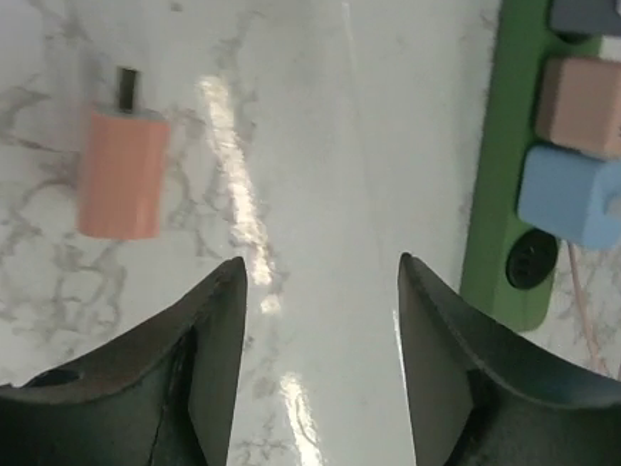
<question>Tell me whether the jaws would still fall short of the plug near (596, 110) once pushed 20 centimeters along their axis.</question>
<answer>Nope.</answer>
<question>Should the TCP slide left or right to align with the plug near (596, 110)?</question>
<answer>right</answer>
